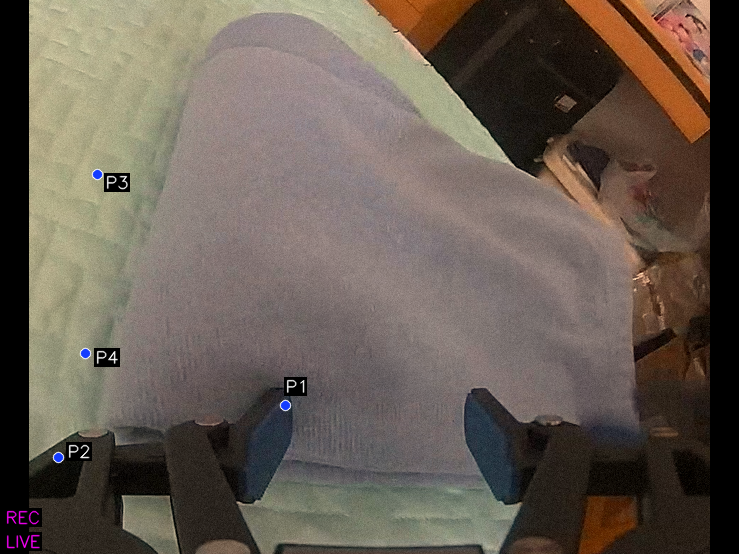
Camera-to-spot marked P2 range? It's about 8.0 cm away.
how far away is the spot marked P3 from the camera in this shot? Maybe 17.7 cm.
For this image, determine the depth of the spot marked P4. Its depth is about 14.0 cm.
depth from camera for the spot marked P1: Roughly 12.6 cm from the viewpoint.
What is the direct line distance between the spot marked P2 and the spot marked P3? 12.9 cm or so.
